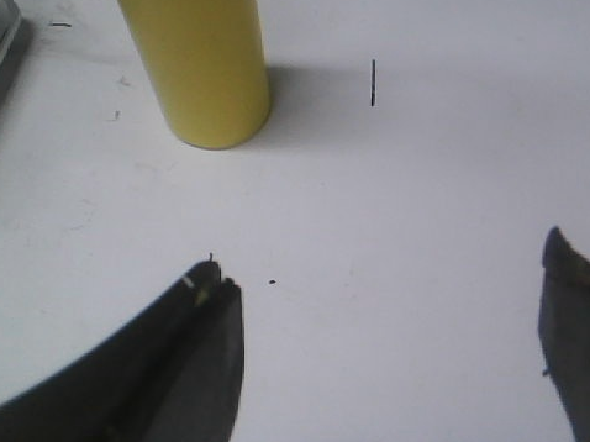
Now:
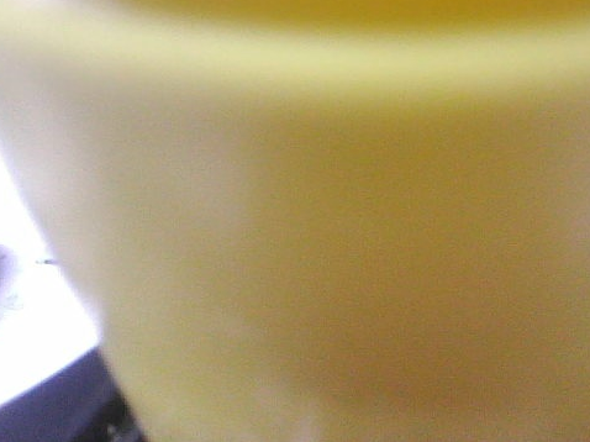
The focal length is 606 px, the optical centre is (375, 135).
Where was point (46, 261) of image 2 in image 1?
[50, 18]
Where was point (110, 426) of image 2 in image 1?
on the gripper
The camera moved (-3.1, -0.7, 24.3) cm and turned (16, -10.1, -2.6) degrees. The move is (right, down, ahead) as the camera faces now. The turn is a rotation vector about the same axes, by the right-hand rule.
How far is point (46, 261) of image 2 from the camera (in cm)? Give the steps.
Same point in image 1: (50, 18)
Lens distortion: small
With the camera's turn undone = (50, 18) rotated by (-16, 10.1, 2.6) degrees = (183, 180)
Shift in x = 183 − 46 = 137 px
Pixels from centre = 183 − 375 = -192 px
Depth = (focal length × move right − pixels from centre × move ahead) / shift = (606 × (-3.1) − (-192) × 24.3) / 137 = (-1878.6 − (-4665.6)) / 137 = 2787 / 137 = 20.3 cm
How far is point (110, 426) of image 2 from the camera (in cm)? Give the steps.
Same point in image 1: it moves with the camera, so can't triangulate
Estimated depth ≈ 6.5 cm
